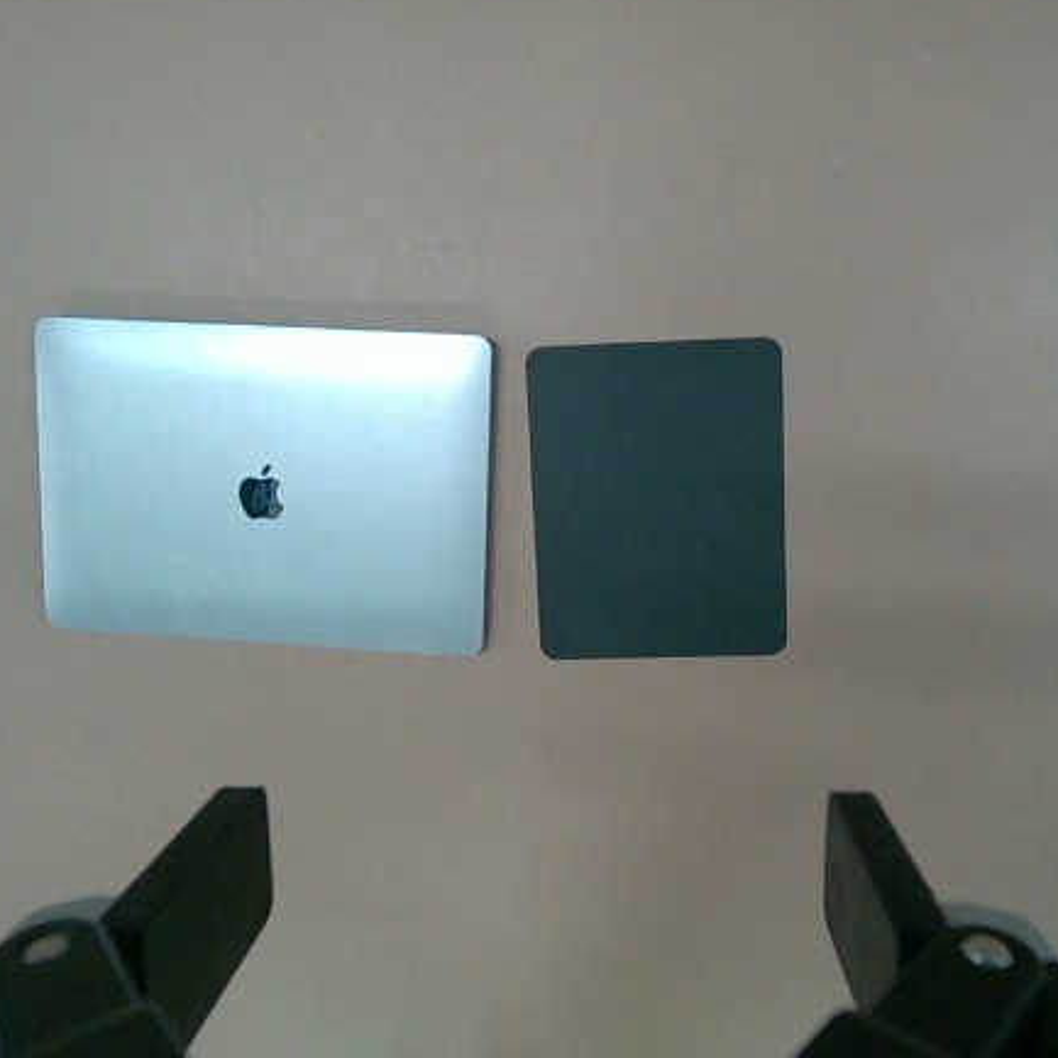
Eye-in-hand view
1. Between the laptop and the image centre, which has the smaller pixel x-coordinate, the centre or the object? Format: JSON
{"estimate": "the object"}
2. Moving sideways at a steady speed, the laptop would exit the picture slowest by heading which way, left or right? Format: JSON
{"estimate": "right"}
